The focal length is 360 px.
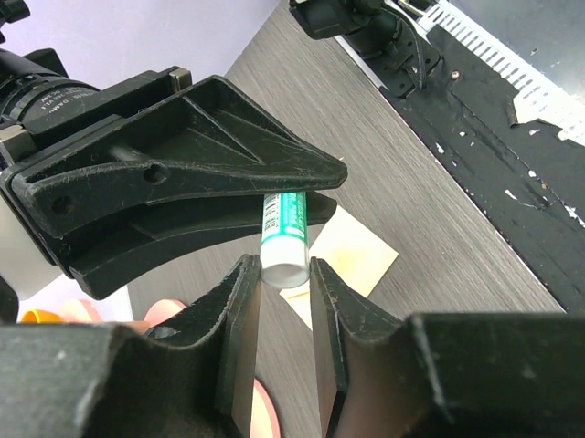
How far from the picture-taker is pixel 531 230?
349 millimetres

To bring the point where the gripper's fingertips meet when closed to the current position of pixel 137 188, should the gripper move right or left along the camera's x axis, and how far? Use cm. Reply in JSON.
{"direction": "left", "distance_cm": 5.5}

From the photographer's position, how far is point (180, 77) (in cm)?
16.5

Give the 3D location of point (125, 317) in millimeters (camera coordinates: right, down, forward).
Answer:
(-388, 223, 824)

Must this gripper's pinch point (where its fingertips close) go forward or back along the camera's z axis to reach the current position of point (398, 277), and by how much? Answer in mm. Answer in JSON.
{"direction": "forward", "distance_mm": 279}

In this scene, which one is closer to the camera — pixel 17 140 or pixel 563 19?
pixel 17 140

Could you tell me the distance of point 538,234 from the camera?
344mm

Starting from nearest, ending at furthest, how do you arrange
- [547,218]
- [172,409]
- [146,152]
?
[172,409] → [146,152] → [547,218]

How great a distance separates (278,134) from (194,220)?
0.183 feet

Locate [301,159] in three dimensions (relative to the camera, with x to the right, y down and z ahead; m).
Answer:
(0.003, -0.027, 0.158)

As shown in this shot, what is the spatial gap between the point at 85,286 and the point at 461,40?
46.4cm

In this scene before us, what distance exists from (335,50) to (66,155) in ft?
1.678

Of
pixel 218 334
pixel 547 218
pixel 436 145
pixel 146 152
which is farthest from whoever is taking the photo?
pixel 436 145

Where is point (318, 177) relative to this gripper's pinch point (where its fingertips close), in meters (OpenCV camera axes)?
(0.014, -0.037, 0.004)

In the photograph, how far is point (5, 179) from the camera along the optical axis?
11.6 centimetres

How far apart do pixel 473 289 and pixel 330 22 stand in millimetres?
334

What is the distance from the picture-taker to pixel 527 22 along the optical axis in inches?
14.94

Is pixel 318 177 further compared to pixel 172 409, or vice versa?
pixel 318 177

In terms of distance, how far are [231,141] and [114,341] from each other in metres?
0.132

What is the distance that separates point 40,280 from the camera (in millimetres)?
155

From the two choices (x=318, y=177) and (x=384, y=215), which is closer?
(x=318, y=177)

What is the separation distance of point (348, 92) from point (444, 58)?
13.6cm

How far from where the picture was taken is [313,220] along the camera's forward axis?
0.175 m

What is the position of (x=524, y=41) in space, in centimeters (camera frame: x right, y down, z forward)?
(24.7, -19.2, 37.9)

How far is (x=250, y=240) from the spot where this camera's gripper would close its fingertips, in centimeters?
45.5

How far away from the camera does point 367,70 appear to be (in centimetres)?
50.5

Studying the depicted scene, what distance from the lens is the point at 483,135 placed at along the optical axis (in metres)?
0.392
